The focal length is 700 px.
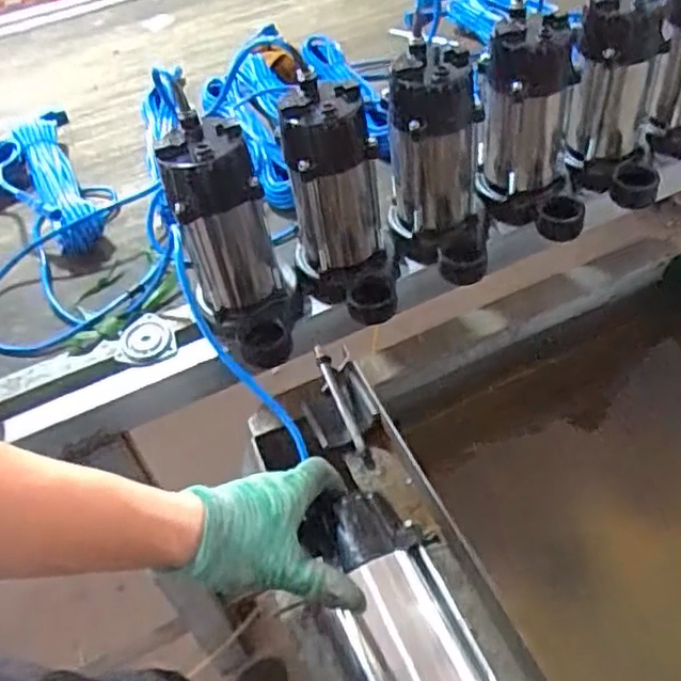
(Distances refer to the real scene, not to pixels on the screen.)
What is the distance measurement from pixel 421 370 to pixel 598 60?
415mm

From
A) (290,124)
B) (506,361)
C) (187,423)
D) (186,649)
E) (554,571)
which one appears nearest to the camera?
(290,124)

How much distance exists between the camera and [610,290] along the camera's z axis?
0.808 m

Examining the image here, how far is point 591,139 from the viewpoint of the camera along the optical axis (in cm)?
87.6

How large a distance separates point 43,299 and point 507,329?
594 mm

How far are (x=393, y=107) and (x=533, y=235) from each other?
250 millimetres

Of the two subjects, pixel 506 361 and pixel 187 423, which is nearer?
pixel 506 361

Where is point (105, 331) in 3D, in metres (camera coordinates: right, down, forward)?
(-0.284, -0.013, 0.857)

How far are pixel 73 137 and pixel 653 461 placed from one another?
40.41 inches

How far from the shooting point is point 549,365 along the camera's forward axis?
2.857 ft

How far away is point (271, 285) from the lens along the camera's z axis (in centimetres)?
80.6

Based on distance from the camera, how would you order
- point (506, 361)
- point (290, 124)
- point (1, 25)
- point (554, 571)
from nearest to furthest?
point (290, 124), point (554, 571), point (506, 361), point (1, 25)

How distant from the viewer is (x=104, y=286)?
919mm

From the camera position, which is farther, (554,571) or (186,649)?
(186,649)

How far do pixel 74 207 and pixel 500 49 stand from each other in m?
0.589

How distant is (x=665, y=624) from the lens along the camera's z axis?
0.743 meters

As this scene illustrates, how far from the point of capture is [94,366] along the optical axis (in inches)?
32.07

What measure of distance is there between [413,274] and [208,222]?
271 mm

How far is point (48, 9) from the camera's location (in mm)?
1647

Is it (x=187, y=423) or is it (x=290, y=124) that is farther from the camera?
(x=187, y=423)

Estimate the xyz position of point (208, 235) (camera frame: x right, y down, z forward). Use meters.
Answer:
(-0.137, -0.111, 0.729)

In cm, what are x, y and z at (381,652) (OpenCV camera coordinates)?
(2.9, 21.6, 51.3)

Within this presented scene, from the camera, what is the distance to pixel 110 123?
3.946ft
